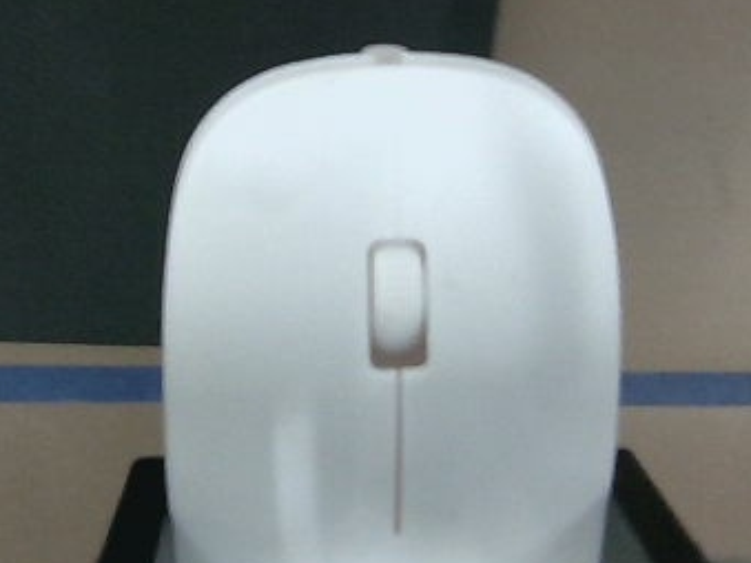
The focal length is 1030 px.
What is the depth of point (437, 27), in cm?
23.9
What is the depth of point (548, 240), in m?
0.156
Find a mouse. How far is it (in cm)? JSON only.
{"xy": [391, 289], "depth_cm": 15.5}
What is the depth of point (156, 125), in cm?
23.7
